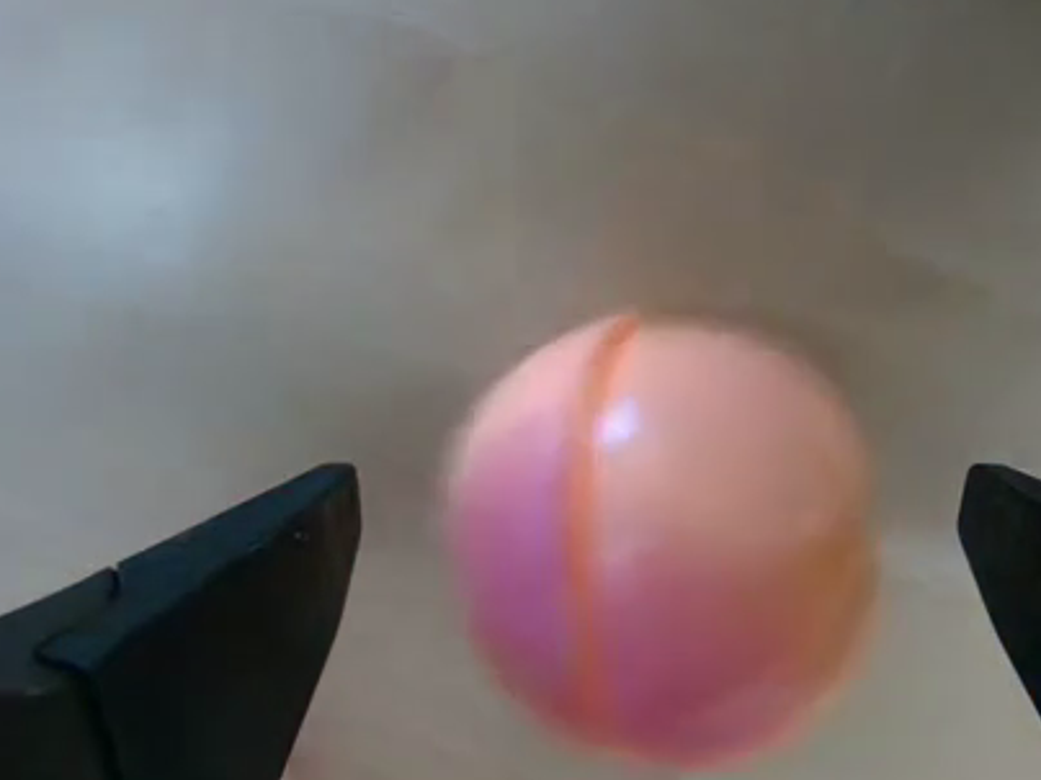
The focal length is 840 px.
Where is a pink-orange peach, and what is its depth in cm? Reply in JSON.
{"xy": [660, 567], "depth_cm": 8.6}
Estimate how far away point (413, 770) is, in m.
0.135
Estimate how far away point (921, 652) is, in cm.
13.3
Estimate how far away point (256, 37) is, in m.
0.113
